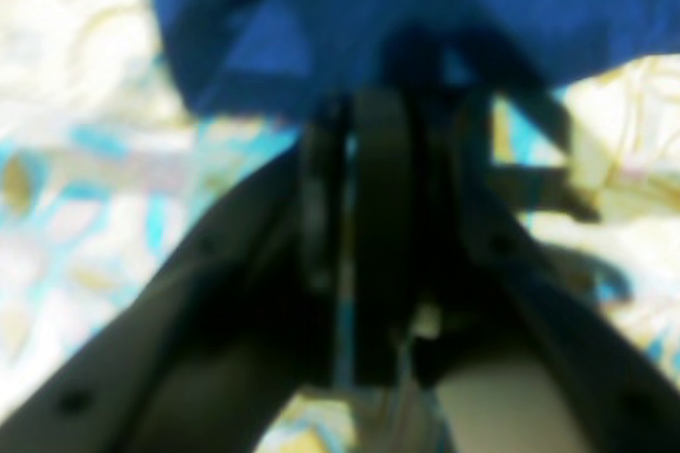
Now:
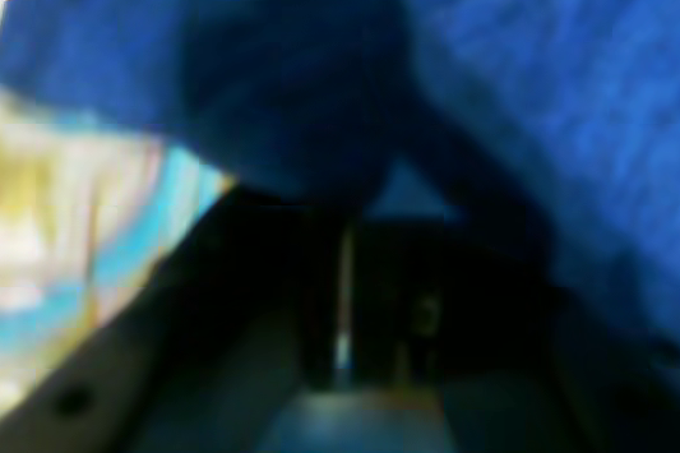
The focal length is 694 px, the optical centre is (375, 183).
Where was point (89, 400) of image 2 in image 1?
on the gripper
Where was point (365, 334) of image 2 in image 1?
moved
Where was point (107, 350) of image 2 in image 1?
on the gripper
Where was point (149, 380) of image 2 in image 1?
on the gripper
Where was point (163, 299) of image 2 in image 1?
on the gripper
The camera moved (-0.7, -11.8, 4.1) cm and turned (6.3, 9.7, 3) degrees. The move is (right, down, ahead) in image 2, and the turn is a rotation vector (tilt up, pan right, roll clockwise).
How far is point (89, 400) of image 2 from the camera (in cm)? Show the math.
In image 1: it moves with the camera, so can't triangulate
Depth by eye: about 6.4 cm
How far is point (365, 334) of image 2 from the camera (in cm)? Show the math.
In image 1: it moved, so can't triangulate
Depth by eye: about 9.9 cm
